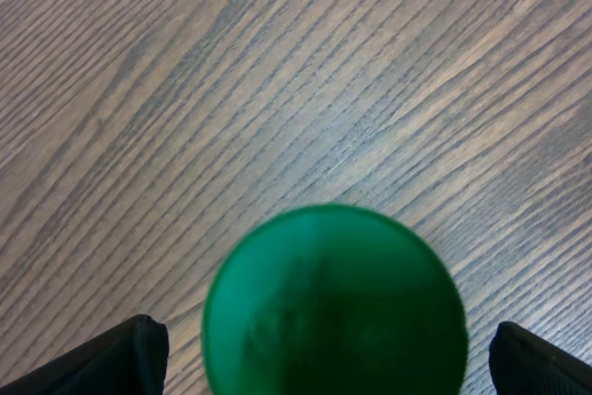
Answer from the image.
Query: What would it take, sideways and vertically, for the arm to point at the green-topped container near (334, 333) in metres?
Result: Right 0.003 m, up 0.005 m
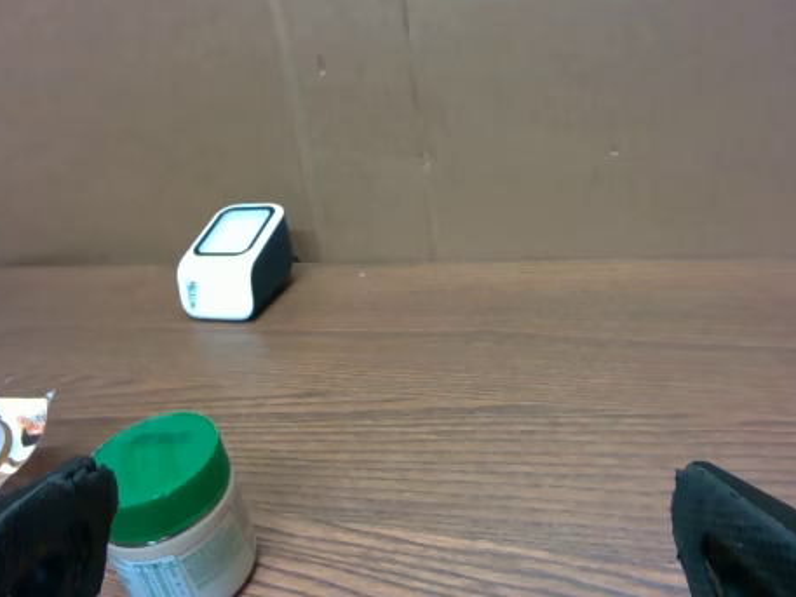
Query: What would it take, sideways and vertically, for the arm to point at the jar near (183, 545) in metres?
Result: Left 0.103 m, down 0.148 m
